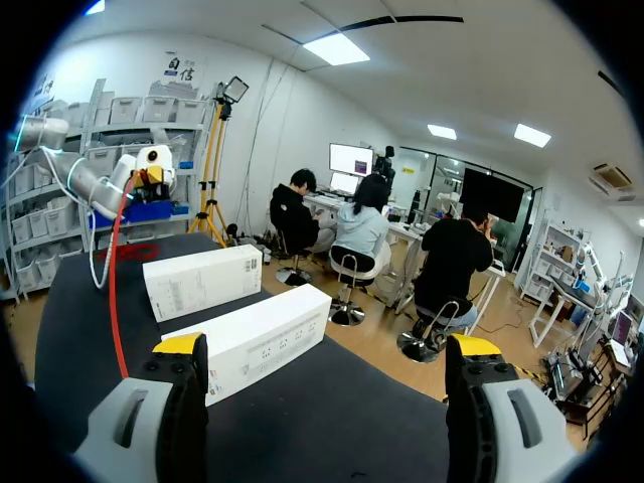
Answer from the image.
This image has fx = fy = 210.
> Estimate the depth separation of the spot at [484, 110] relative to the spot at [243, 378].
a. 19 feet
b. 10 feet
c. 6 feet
c. 6 feet
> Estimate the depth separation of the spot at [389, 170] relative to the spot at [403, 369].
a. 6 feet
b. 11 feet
a. 6 feet
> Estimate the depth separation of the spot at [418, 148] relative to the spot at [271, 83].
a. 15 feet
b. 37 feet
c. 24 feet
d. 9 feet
d. 9 feet
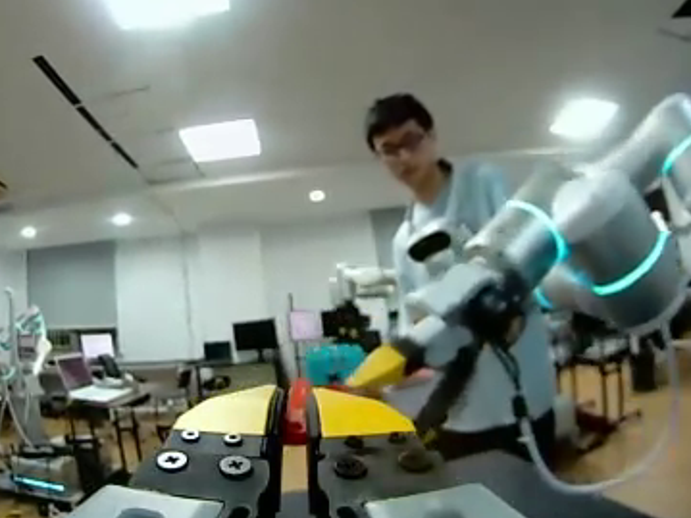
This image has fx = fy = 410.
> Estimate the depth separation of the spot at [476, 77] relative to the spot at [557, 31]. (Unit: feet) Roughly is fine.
2 feet
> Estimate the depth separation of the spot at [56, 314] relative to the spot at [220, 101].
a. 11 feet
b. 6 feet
b. 6 feet
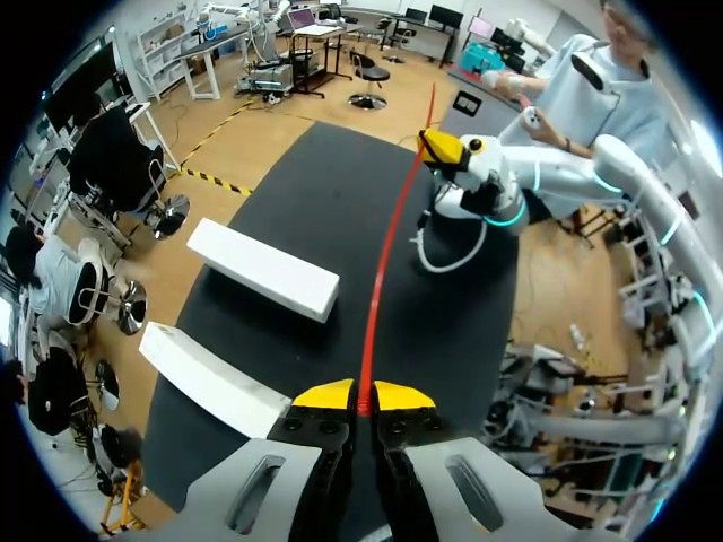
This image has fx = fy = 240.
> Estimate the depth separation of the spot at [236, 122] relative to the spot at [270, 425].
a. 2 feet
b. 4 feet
b. 4 feet
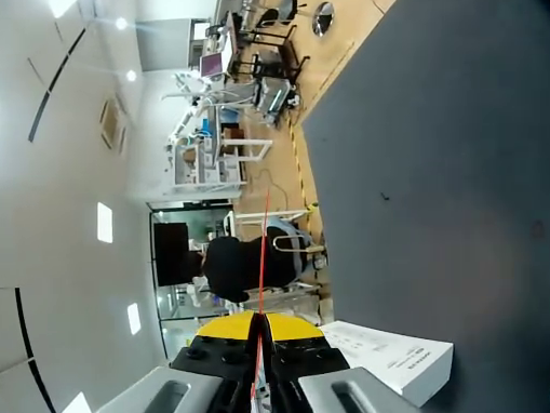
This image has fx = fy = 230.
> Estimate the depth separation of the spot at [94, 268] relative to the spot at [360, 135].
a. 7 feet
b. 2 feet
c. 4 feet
a. 7 feet
